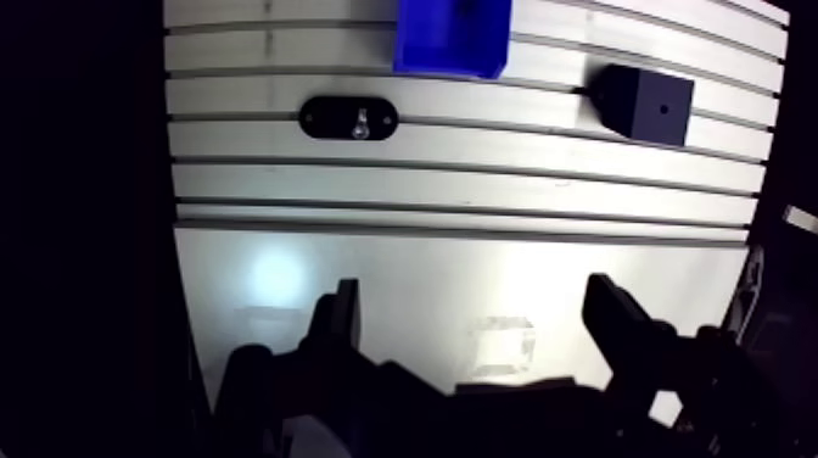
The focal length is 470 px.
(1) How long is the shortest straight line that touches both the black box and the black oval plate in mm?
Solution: 217
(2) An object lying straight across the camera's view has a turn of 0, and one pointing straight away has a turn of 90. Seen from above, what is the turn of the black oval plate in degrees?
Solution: 2
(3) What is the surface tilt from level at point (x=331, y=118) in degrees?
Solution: 18
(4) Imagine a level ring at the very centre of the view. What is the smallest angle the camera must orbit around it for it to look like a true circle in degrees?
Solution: 21
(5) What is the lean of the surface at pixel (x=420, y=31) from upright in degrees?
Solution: 87
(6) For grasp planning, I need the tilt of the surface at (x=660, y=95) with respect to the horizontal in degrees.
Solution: 3
